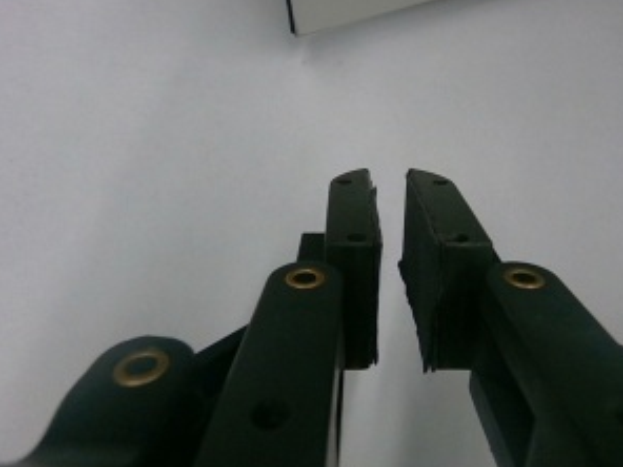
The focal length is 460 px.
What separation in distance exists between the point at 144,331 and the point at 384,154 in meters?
0.094

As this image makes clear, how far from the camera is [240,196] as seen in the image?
153 mm

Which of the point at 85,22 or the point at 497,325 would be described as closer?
the point at 497,325

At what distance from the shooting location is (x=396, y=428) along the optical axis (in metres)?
0.125

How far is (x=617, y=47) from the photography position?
172mm

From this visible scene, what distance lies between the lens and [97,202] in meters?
0.154

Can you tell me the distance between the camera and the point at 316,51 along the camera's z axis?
0.176 metres

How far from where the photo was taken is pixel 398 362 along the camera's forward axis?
131mm

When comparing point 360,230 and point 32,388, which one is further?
point 32,388

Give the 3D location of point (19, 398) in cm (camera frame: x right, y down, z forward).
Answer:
(-7.9, 4.5, 13.3)

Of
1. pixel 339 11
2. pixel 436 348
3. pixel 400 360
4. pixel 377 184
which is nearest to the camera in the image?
pixel 436 348

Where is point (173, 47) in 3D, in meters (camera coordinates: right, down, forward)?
(-0.052, -0.071, 0.179)

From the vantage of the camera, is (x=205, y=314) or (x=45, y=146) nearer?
(x=205, y=314)

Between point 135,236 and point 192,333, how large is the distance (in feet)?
0.121

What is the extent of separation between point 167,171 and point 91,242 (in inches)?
1.27

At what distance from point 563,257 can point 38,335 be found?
0.161m

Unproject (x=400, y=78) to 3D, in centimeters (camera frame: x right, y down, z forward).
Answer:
(3.4, -5.8, 17.0)

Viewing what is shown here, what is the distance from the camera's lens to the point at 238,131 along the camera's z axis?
0.163 meters

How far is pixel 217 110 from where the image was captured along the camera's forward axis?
16.7 cm

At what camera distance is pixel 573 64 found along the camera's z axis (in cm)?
17.0

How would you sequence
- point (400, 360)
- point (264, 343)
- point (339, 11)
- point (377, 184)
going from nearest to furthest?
point (264, 343), point (400, 360), point (377, 184), point (339, 11)

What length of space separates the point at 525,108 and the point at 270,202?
101 mm

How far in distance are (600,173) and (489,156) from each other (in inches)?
1.59
